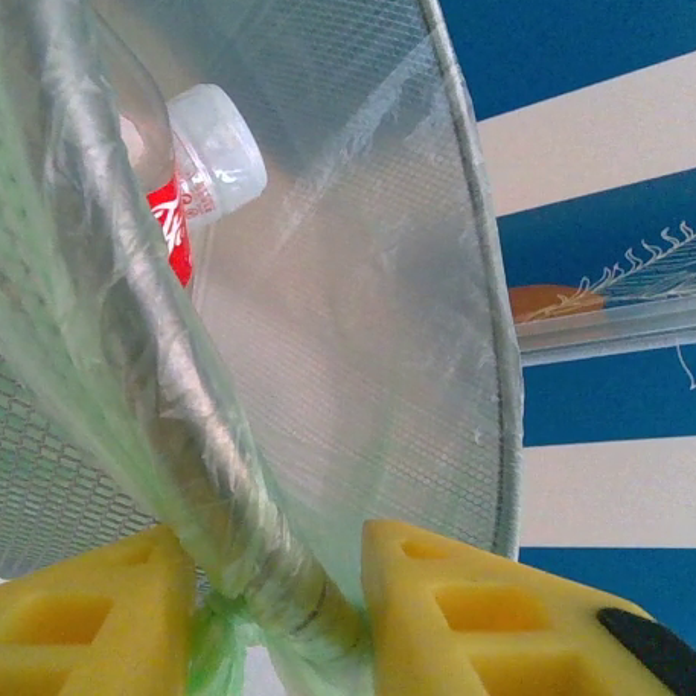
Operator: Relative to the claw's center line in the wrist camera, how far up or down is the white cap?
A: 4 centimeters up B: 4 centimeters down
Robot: A
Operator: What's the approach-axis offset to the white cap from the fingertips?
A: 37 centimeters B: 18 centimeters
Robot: B
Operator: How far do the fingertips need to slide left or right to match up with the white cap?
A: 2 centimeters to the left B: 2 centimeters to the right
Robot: A
